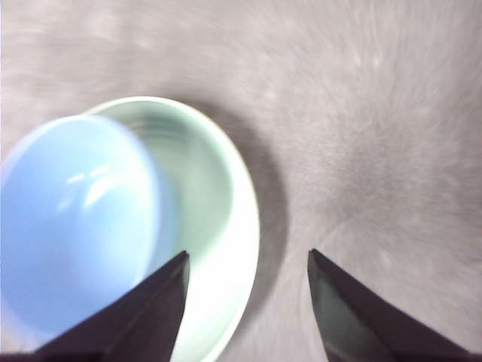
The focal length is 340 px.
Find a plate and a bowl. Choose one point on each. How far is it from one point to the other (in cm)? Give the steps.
Plate: pixel (218, 219), depth ≈ 23.1 cm
Bowl: pixel (71, 219), depth ≈ 25.5 cm
Difference across the image ≈ 11.1 cm
Depth difference = 25.5 − 23.1 = 2.4 cm
Distance = √(difference across the image² + depth difference²) = √(11.1² + 2.4²) = 11.4 cm
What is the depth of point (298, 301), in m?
0.203
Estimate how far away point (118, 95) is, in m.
0.288
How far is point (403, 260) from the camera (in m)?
0.187
